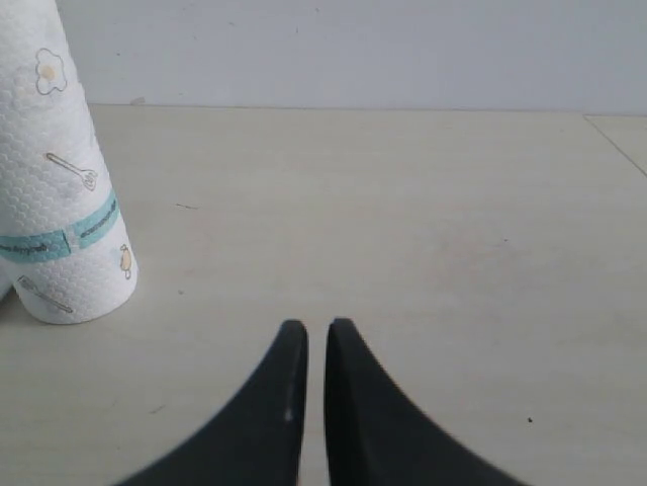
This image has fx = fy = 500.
Relative to my fingertips, how far to the side is the roll @ (61, 203) in mm? My estimate is 155 millimetres left.
Determine the axial distance between the fingertips and the roll @ (61, 203). Use mm. 189 millimetres or so.
